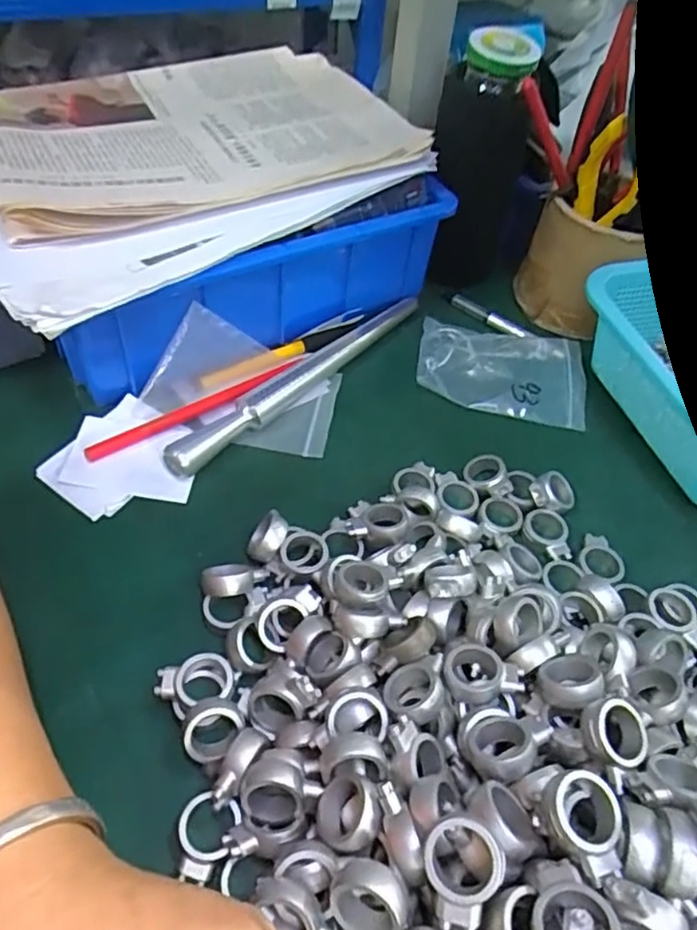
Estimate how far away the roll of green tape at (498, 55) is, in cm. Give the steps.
Edge pixels: (465, 52), (542, 52)
True size across the line of sight ~ 4.9 cm
Size in pixels = 542 - 465 = 77 px
Focal length ~ 630 px
Depth = focal length * true size / size in pixels = 630 * 4.9 / 77 = 40.1 cm
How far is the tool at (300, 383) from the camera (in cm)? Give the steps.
Edge pixels: (169, 468), (416, 307)
True size across the line of sight ~ 20.1 cm
Size in pixels = sqrt((416 - 169)**2 + (468 - 307)**2) = 295 px
Depth = focal length * true size / size in pixels = 630 * 20.1 / 295 = 42.9 cm
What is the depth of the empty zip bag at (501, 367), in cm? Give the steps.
Edge pixels: (417, 359), (586, 388)
True size across the line of sight ~ 12.3 cm
Size in pixels = sqrt((586 - 417)**2 + (388 - 359)**2) = 171 px
Depth = focal length * true size / size in pixels = 630 * 12.3 / 171 = 45.3 cm
